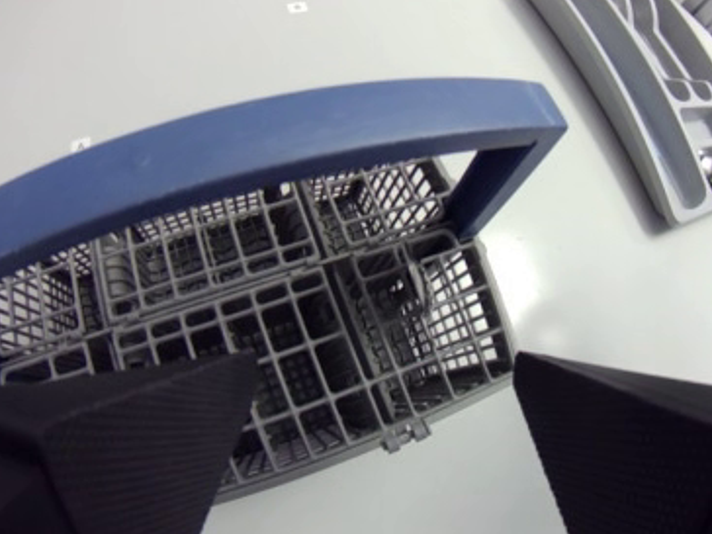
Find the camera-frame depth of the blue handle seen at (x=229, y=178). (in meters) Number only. 0.073
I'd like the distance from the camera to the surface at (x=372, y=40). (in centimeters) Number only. 37.1
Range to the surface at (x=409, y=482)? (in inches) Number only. 10.5
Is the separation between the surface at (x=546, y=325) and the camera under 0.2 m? No.
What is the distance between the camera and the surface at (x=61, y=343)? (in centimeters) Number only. 14.4
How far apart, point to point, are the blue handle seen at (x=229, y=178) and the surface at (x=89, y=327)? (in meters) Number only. 0.121
